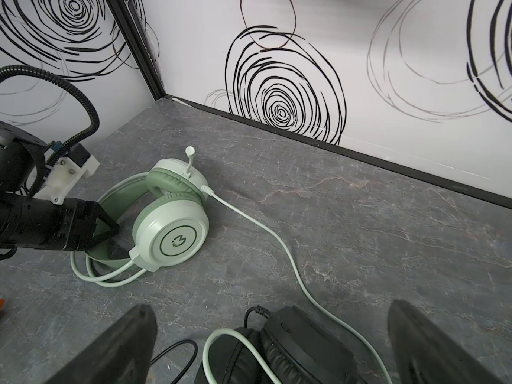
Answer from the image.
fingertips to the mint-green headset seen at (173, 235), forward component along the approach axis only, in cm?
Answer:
I'd say 21.0 centimeters.
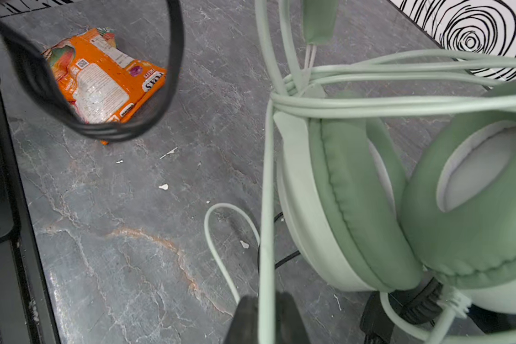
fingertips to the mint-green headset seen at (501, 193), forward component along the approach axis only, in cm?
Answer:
I'd say 3.8 centimeters.
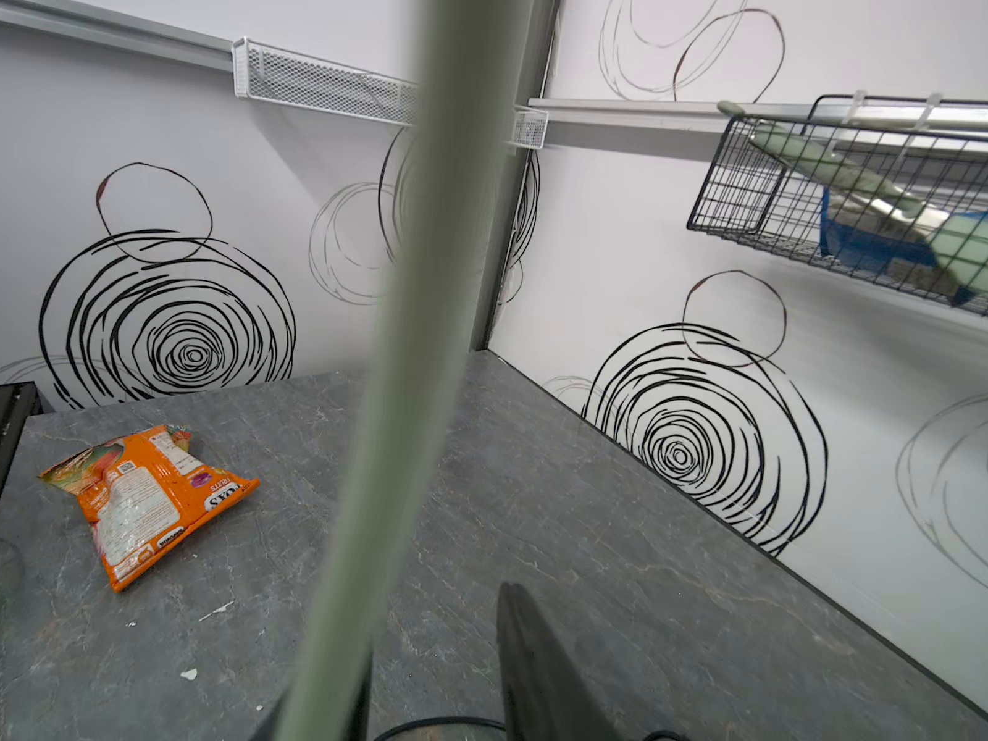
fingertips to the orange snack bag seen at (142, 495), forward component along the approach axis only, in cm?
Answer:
I'd say 22.2 centimeters.
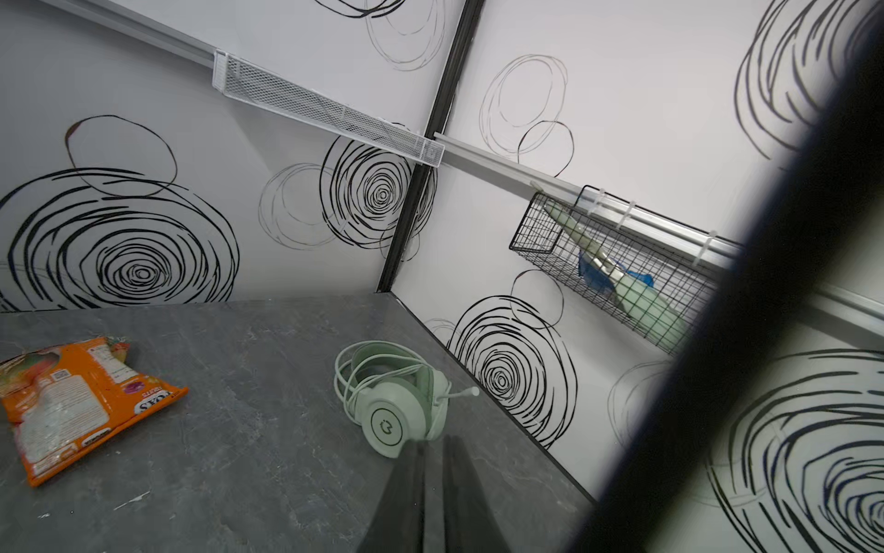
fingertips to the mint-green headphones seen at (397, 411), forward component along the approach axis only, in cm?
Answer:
I'd say 23.5 centimeters.
